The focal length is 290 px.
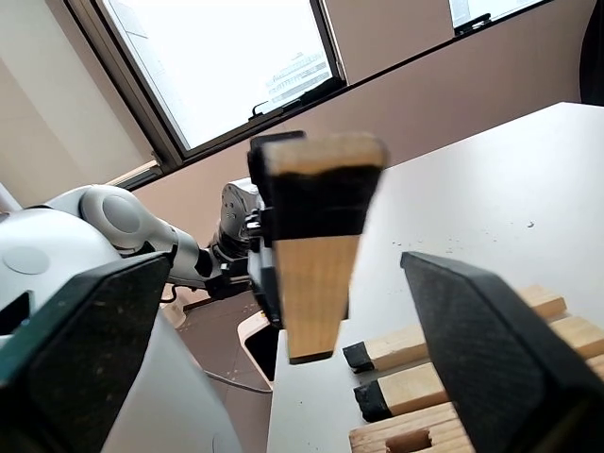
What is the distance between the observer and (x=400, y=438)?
253 mm

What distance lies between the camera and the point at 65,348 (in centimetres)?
6.2

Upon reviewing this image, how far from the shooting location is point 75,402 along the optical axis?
65 mm

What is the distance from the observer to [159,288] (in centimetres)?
9.3

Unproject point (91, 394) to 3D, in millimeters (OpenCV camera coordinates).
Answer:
(-49, 36, 68)

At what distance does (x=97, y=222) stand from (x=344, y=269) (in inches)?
12.80

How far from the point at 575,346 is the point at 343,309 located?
274 mm

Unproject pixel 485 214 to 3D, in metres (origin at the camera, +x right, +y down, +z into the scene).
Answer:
(0.315, -0.047, 0.481)

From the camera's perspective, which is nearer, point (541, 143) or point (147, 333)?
point (147, 333)

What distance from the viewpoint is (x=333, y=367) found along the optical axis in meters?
0.366

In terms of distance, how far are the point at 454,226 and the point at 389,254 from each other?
0.117 m

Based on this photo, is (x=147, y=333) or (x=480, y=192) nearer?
(x=147, y=333)

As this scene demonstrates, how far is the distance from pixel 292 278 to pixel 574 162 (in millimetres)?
644

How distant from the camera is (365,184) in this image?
0.070 metres

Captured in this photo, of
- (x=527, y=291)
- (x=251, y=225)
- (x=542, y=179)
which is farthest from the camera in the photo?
(x=542, y=179)

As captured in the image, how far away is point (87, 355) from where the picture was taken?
2.63 inches

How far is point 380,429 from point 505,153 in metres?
0.630

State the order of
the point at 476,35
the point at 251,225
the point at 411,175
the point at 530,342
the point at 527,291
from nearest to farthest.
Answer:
the point at 530,342 < the point at 251,225 < the point at 527,291 < the point at 411,175 < the point at 476,35

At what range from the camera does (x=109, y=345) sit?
0.236 ft

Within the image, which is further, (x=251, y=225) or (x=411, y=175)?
(x=411, y=175)

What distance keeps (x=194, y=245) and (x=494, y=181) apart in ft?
1.831

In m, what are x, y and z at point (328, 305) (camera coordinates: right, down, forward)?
(0.012, 0.025, 0.113)

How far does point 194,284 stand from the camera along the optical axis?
0.450 metres
